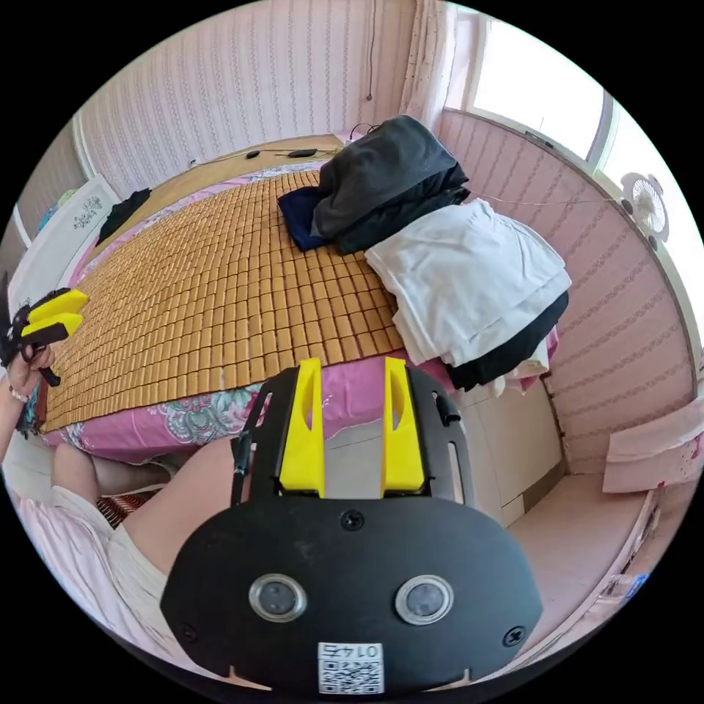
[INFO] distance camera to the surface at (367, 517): 1.7 inches.
